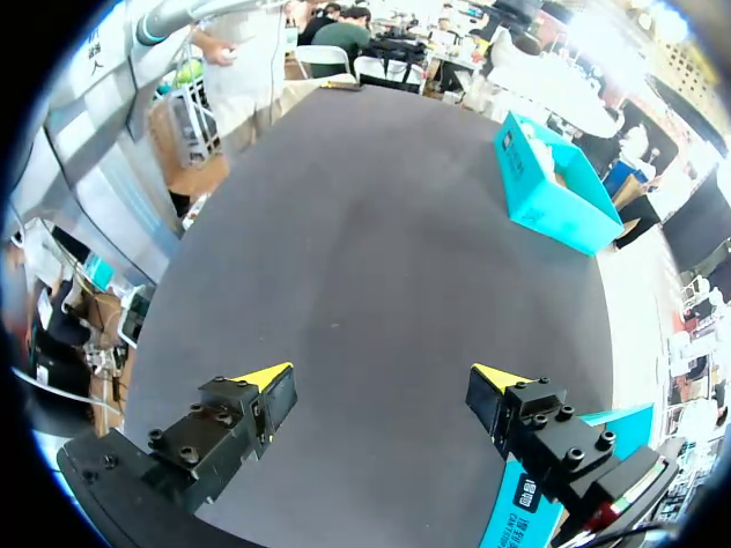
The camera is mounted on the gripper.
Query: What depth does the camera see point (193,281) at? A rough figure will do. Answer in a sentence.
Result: The range from the camera to point (193,281) is 0.34 m.
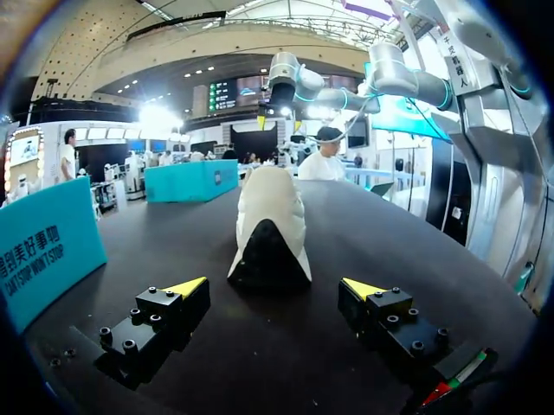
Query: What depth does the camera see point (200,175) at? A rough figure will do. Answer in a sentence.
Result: The range from the camera to point (200,175) is 0.56 m.
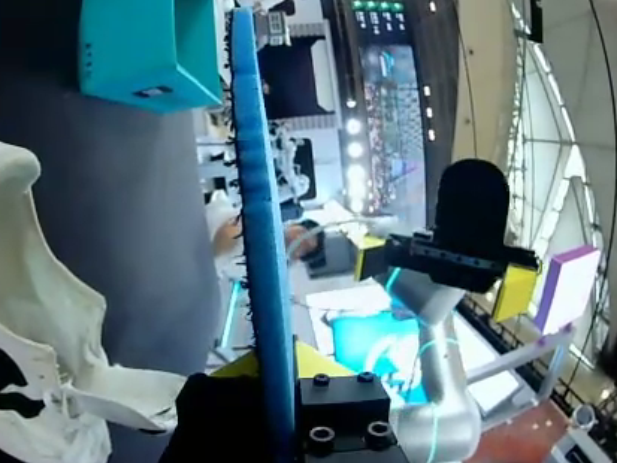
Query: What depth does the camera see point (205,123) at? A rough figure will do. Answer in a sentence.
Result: The range from the camera to point (205,123) is 2.39 m.
